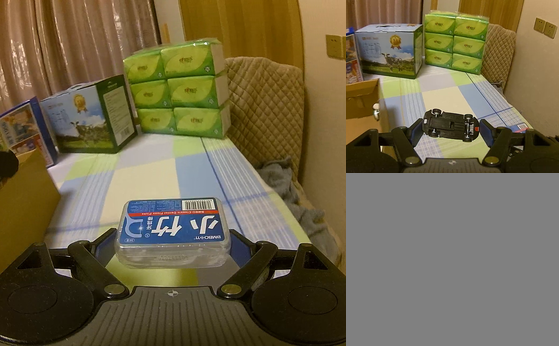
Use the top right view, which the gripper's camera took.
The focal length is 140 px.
Pixel x=483, y=43 appears at a camera distance of 0.52 m.
Between pixel x=407, y=1 and pixel x=449, y=96, the object deeper in the scene is pixel x=407, y=1.
Seen from the camera, pixel x=516, y=39 lies at a depth of 0.91 m.
Pixel x=440, y=83 sits 0.54 m from the camera.
